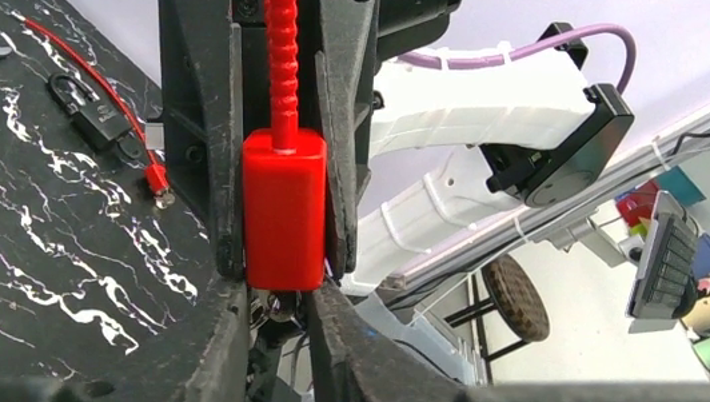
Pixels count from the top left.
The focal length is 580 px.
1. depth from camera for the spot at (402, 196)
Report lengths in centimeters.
56.3
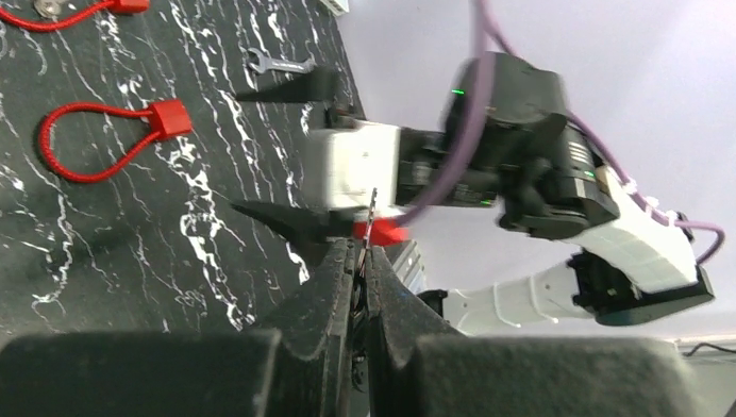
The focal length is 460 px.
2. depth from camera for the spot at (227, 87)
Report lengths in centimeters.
53.7
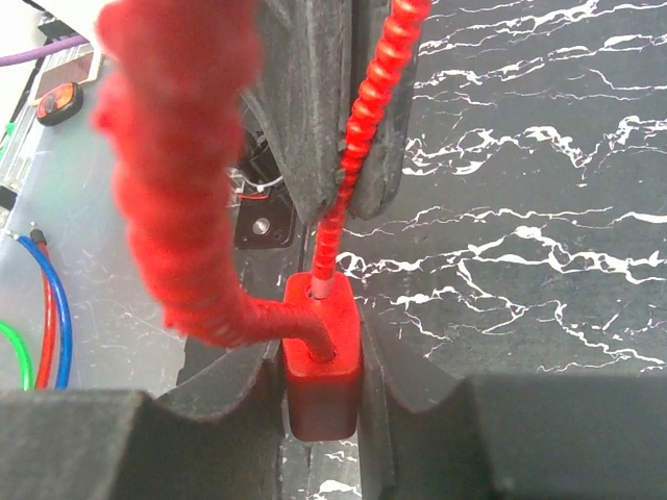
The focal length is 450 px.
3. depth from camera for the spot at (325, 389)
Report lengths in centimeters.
10.3
